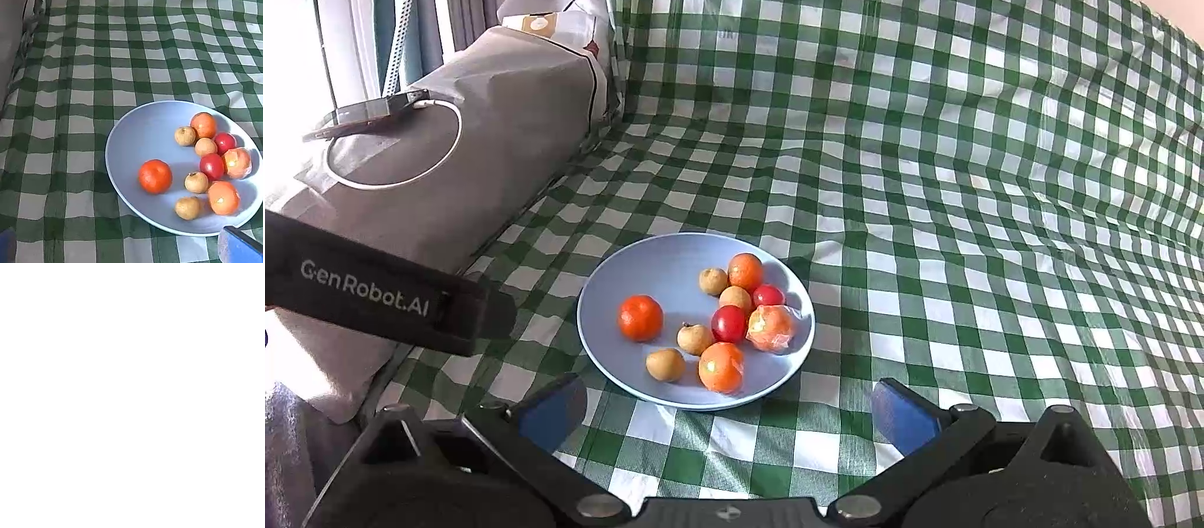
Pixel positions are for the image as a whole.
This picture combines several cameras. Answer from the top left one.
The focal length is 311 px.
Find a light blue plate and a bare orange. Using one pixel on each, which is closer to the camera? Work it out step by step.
Light blue plate: at (140, 134), depth ≈ 37.7 cm
Bare orange: at (155, 176), depth ≈ 32.0 cm
Comparison: 32.0 < 37.7
Closer to the camera: bare orange
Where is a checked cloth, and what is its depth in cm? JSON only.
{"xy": [253, 21], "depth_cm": 59.2}
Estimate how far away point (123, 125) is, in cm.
36.9
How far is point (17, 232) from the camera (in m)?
0.293
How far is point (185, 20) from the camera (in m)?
0.563
